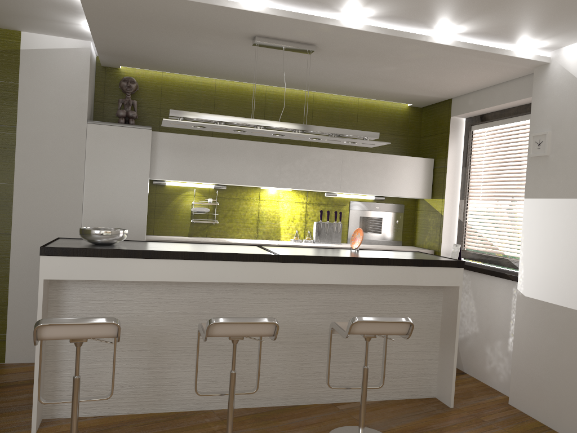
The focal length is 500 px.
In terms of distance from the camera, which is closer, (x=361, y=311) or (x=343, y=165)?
(x=361, y=311)

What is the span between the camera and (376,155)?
5.18m

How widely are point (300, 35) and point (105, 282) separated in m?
2.15

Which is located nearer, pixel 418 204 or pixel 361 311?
pixel 361 311

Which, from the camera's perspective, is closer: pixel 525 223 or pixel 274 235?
pixel 525 223

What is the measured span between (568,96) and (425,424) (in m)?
2.55

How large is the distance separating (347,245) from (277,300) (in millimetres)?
1776

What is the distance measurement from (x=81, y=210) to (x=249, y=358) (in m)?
1.97

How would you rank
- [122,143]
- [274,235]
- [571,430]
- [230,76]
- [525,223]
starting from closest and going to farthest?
[571,430], [525,223], [122,143], [230,76], [274,235]

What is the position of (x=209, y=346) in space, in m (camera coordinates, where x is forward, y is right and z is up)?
(3.50, -0.55, -0.91)

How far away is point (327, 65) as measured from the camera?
4.22m

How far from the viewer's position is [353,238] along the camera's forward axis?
415 centimetres

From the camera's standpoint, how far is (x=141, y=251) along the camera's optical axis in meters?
3.14

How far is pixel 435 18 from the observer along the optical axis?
3.26 metres

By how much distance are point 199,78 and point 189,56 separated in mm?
764

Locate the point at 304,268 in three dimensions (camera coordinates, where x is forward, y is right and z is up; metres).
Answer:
(3.45, 0.11, -0.36)

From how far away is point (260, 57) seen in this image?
4115 millimetres

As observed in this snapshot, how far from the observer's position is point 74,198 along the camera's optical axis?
4268 mm

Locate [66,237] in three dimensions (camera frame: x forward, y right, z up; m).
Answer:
(4.26, -1.90, -0.18)

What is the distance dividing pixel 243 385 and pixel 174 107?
277 cm

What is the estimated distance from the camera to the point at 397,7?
3131 millimetres

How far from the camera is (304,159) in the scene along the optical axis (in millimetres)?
4970

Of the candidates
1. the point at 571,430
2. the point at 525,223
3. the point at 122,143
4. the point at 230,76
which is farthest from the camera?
the point at 230,76
